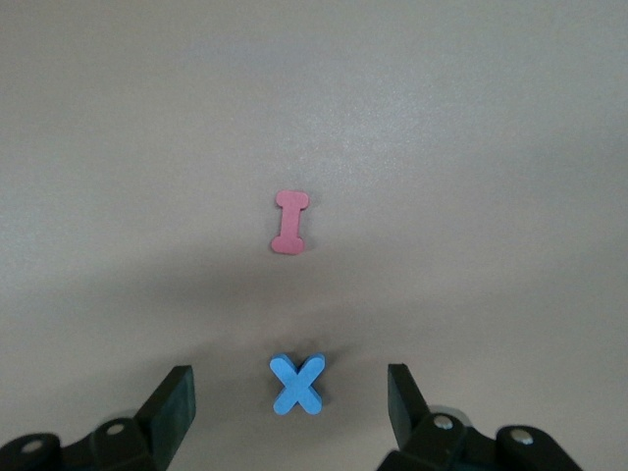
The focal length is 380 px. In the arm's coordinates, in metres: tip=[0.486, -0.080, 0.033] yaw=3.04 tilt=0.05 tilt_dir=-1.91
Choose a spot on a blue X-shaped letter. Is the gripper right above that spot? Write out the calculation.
Blue X-shaped letter: pixel (299, 392)
Spot straight below the gripper: (294, 342)
Offset right in the image ≈ 0.003 m
Offset up in the image ≈ -0.025 m
Image right, in the arm's axes = (cos(yaw), sin(yaw)) = (cos(3.04), sin(3.04)) = (-0.995, 0.101)
Image up, in the arm's axes = (-sin(yaw), cos(yaw)) = (-0.101, -0.995)
Move = offset right × image right + offset up × image up = 0.003 × (-0.995, 0.101) + (-0.025) × (-0.101, -0.995) = (0.000, 0.025) m
Target = tip + move = (0.486, -0.080) + (0.000, 0.025) = (0.486, -0.055) m
Length of the move = √(0.000² + 0.025²) = 0.025 m
Lined up (within 0.02 m)? 0.025 ≥ 0.02, so no
